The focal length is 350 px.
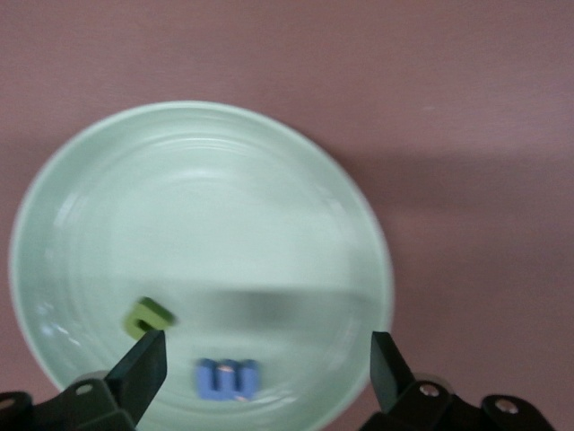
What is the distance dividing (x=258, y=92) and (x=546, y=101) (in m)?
0.150

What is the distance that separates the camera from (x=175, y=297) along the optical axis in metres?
0.205

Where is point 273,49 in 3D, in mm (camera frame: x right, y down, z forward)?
(-8, -87, 178)

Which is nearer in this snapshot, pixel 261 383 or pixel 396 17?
pixel 396 17

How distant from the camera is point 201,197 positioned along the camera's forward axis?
192 millimetres

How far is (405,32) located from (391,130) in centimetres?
4.8

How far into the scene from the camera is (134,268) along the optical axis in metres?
0.202

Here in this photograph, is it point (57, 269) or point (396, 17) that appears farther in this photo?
point (57, 269)

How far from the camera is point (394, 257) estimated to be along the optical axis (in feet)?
0.654

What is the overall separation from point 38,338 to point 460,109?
0.260 metres

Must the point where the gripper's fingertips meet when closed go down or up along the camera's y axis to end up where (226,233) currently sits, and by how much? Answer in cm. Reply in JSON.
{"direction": "up", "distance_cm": 5.5}

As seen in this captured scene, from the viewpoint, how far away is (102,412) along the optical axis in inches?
3.54

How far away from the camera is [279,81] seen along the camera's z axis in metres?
0.182

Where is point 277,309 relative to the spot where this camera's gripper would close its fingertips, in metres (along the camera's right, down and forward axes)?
(0.003, -0.009, 0.040)

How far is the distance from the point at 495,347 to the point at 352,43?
0.639ft

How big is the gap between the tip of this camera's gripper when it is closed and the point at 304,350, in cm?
5.0

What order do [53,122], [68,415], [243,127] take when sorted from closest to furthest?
[68,415] < [243,127] < [53,122]

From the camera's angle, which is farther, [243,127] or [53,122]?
[53,122]

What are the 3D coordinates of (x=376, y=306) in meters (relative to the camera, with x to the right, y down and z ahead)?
(0.045, 0.046, 0.182)

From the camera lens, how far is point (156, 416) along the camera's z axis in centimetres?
21.2

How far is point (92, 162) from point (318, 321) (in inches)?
5.94

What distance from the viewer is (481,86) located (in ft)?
0.585

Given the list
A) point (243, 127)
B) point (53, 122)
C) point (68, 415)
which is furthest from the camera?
point (53, 122)

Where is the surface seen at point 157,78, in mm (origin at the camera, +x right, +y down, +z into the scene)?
(-70, -75, 184)

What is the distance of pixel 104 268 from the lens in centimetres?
20.2

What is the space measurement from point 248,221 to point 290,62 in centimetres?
8.7

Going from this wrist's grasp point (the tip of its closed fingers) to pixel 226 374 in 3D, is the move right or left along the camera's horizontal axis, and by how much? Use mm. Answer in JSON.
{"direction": "left", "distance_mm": 28}
